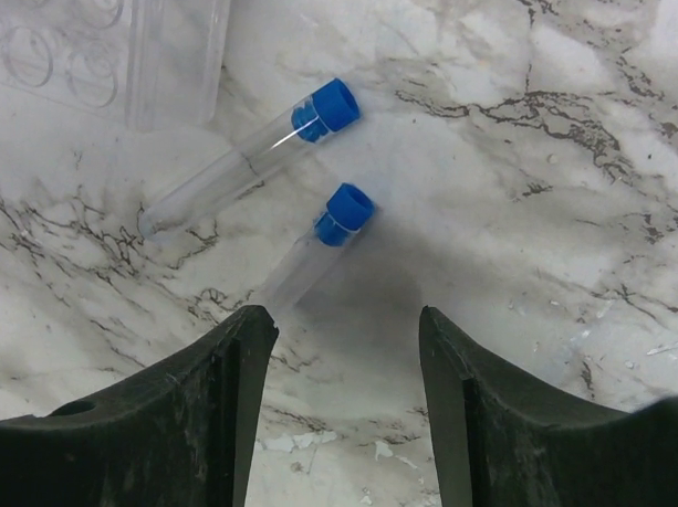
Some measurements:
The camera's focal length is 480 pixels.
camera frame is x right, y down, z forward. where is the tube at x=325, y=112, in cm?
(-0.9, -3.9, 13.1)
